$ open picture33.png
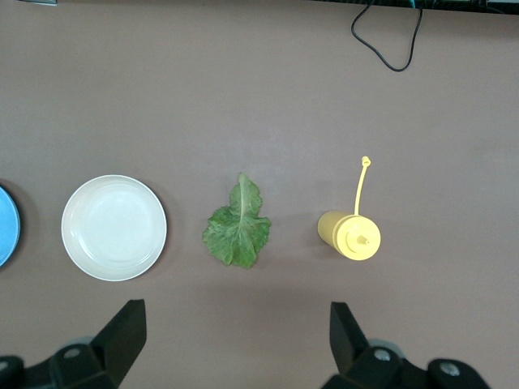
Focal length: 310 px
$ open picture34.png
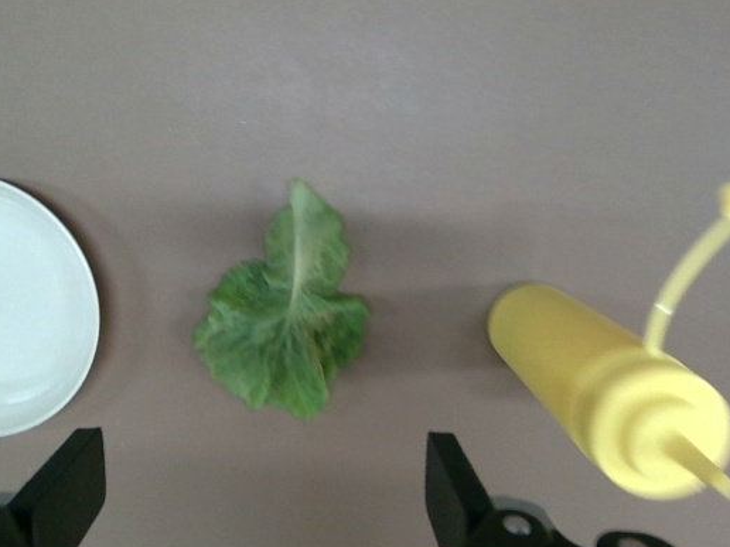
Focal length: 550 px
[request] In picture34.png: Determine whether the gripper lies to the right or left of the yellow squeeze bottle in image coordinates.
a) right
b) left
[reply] b
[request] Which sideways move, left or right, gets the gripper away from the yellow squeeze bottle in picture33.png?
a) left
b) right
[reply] a
